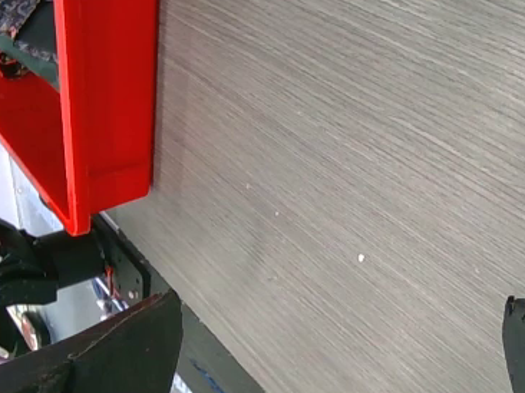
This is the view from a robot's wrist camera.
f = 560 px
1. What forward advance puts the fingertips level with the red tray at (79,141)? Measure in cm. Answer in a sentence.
In the gripper's forward direction, the gap from the tips to the red tray at (79,141) measures 24.4 centimeters.
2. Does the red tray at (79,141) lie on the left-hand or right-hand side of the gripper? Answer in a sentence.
In this image, the red tray at (79,141) sits on the gripper's left.
